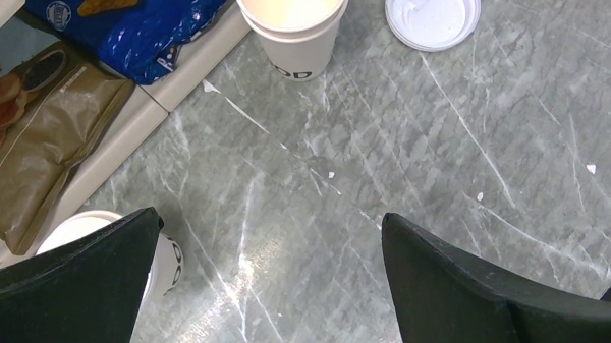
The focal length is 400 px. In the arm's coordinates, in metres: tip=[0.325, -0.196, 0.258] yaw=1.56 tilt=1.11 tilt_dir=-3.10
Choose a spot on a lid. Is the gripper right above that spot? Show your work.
Lid: at (433, 2)
Spot straight below the gripper: (304, 248)
Offset right in the image ≈ 0.133 m
Offset up in the image ≈ 0.249 m
Image right, in the arm's axes = (cos(yaw), sin(yaw)) = (cos(1.56), sin(1.56)) = (0.011, 1.000)
Image up, in the arm's axes = (-sin(yaw), cos(yaw)) = (-1.000, 0.011)
Move = offset right * image right + offset up * image up = 0.133 * (0.011, 1.000) + 0.249 * (-1.000, 0.011) = (-0.248, 0.136) m
Target = tip + move = (0.325, -0.196) + (-0.248, 0.136) = (0.077, -0.060) m
Distance to move = sqrt((-0.248)^2 + 0.136^2) = 0.283 m
Lined up (within 0.02 m)? 0.283 >= 0.02, so no
